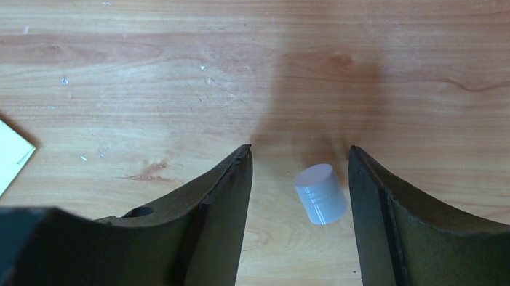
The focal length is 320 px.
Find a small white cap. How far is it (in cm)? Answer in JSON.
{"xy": [316, 182], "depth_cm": 13.7}
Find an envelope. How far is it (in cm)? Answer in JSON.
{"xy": [10, 149], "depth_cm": 16.2}
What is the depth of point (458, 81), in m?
0.139
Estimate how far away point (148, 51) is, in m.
0.144
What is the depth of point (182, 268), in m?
0.063
